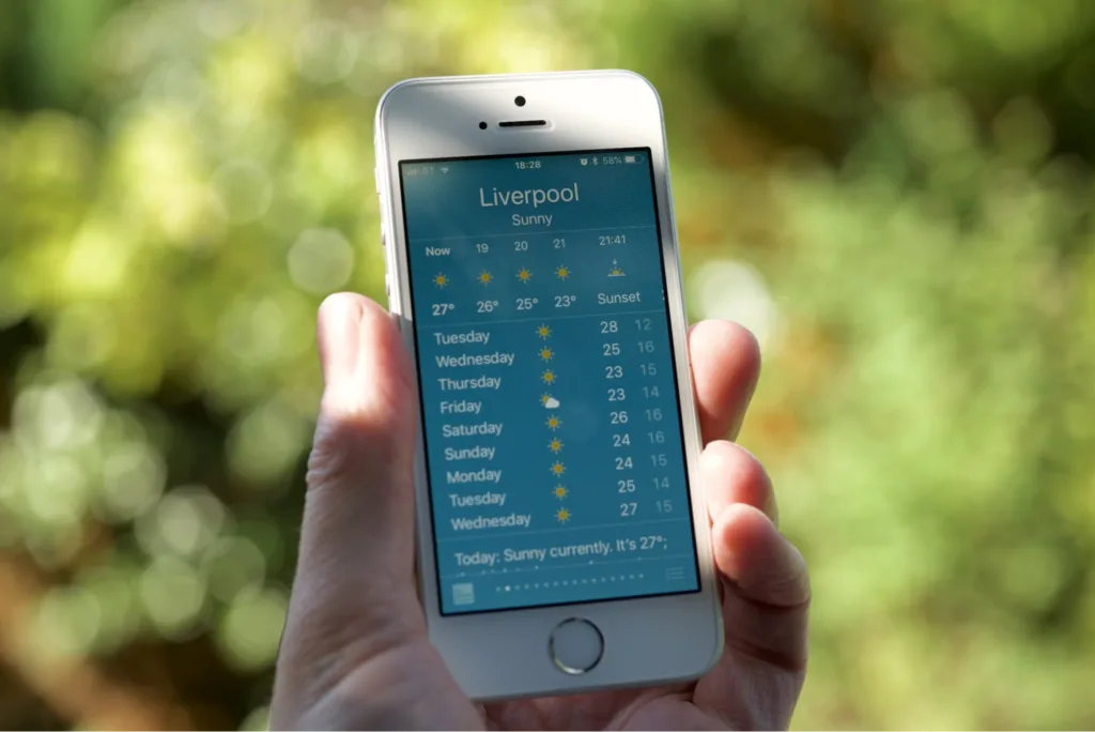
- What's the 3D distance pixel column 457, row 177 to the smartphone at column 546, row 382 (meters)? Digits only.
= 0.045
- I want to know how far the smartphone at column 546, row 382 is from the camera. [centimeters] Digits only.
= 33.5
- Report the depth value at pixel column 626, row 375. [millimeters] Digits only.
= 339
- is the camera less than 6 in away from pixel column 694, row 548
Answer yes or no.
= No
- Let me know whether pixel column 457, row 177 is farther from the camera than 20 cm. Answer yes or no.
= Yes
